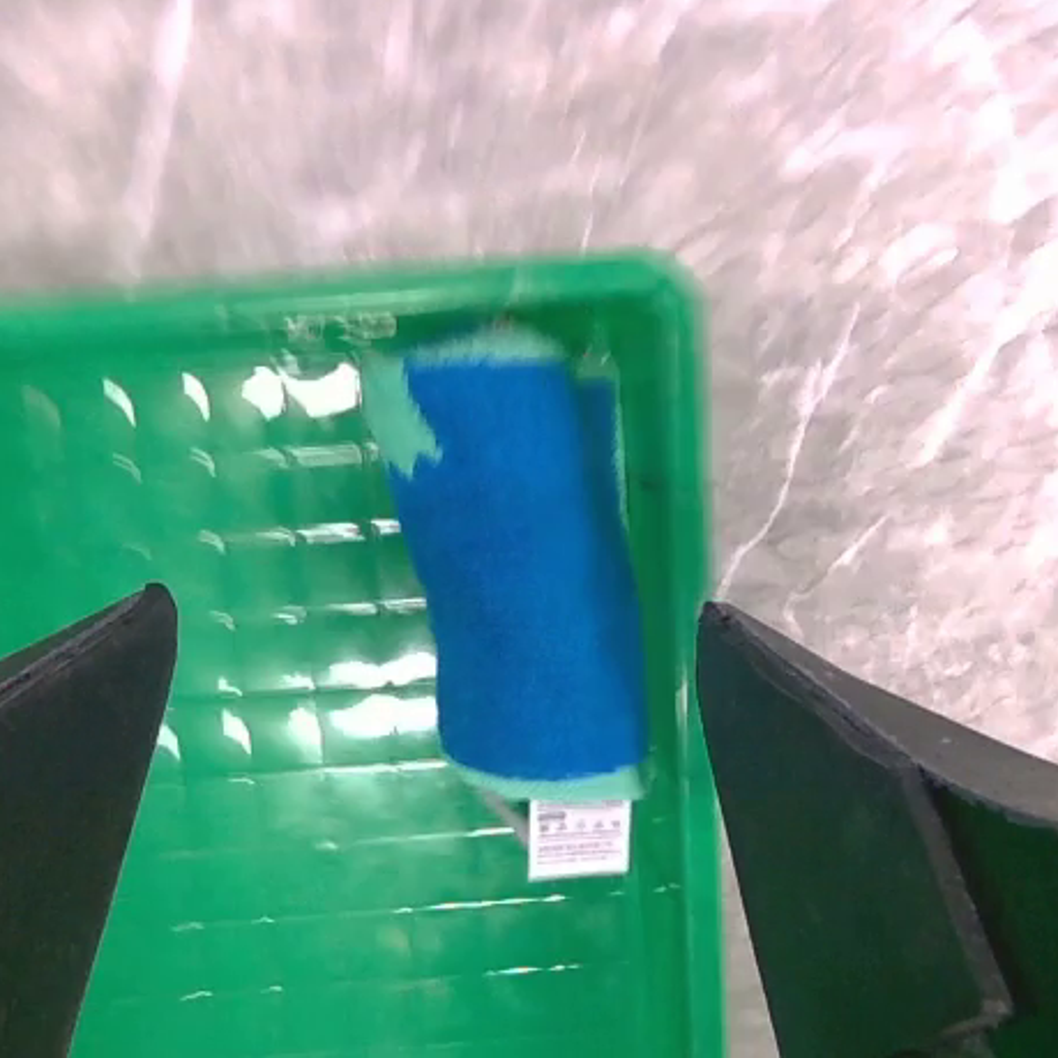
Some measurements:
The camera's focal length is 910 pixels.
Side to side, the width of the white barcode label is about 2.9 cm.
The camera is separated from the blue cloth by 25.1 cm.
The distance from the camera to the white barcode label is 26.5 cm.
